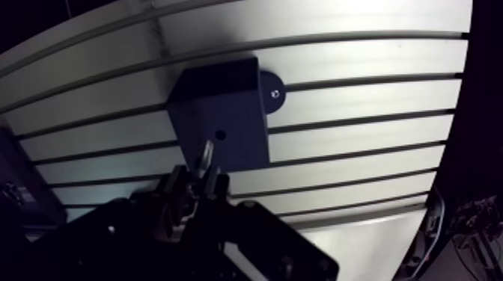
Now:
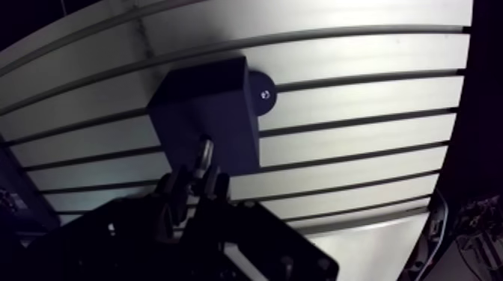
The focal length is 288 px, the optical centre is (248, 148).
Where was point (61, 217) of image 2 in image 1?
[68, 210]
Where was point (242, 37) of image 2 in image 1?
[254, 39]
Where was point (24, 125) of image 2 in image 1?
[35, 119]
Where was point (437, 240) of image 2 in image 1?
[434, 235]
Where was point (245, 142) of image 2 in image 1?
[256, 138]
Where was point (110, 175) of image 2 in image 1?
[120, 169]
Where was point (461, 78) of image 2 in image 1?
[459, 81]
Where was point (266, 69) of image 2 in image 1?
[276, 70]
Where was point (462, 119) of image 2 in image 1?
[459, 120]
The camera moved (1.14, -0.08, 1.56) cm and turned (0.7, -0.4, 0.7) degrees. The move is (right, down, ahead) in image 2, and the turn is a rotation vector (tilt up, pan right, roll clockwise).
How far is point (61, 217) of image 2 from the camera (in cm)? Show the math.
Match in image 1: (68, 210)
Lens distortion: too large to triangulate
Depth ≈ 40.9 cm
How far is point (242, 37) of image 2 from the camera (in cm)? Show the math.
Match in image 1: (254, 39)
Lens distortion: too large to triangulate
Depth ≈ 23.9 cm
